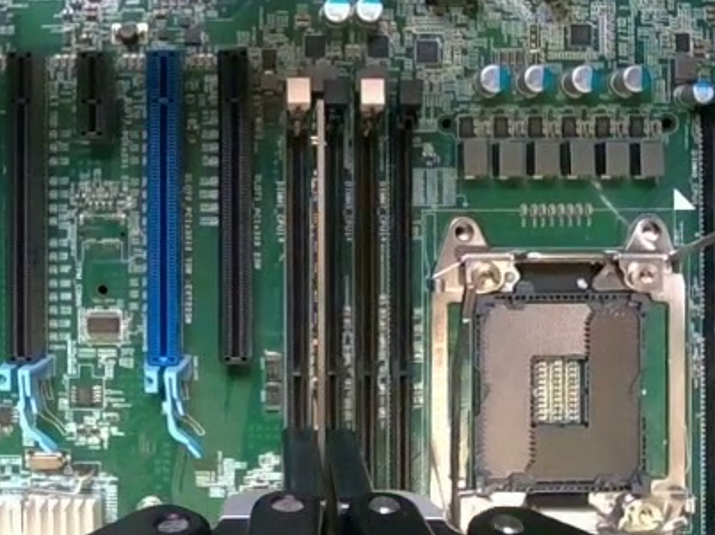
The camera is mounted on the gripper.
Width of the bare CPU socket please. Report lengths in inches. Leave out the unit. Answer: 1.9
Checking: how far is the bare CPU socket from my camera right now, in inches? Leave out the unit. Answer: 8.1
